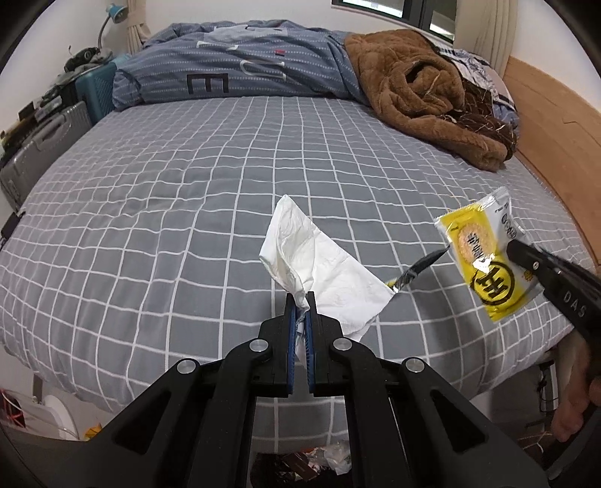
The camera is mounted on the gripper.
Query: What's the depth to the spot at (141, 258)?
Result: around 8.9 inches
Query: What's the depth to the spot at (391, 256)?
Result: around 10.4 inches
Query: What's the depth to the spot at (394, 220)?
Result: around 12.1 inches
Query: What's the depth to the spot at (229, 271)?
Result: around 9.1 inches
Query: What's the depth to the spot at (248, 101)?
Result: around 24.9 inches
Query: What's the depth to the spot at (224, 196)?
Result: around 11.9 inches
